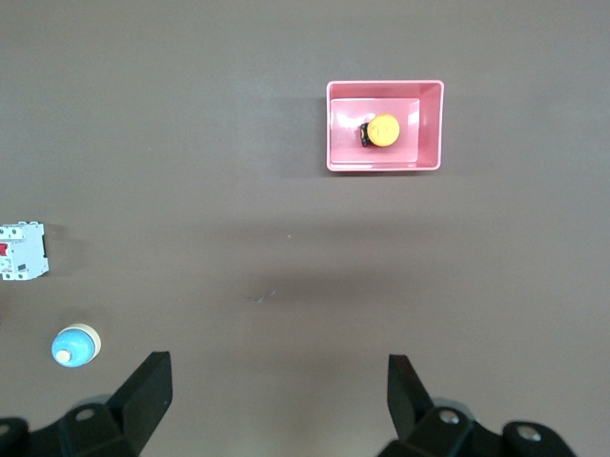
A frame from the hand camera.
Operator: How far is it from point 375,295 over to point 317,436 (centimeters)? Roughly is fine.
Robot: It's about 26 centimeters.
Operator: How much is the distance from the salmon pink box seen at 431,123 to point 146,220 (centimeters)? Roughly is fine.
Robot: The distance is about 43 centimeters.
